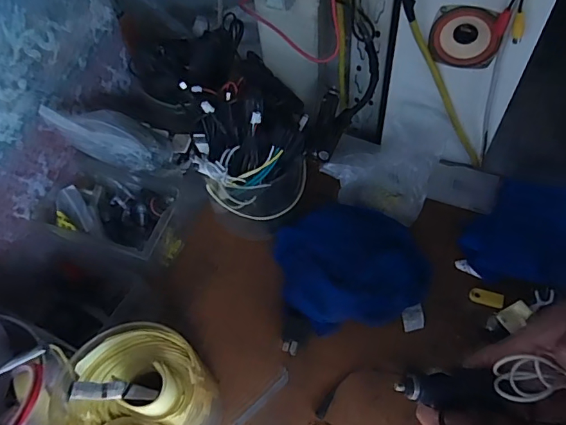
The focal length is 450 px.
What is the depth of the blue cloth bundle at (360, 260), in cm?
55.4
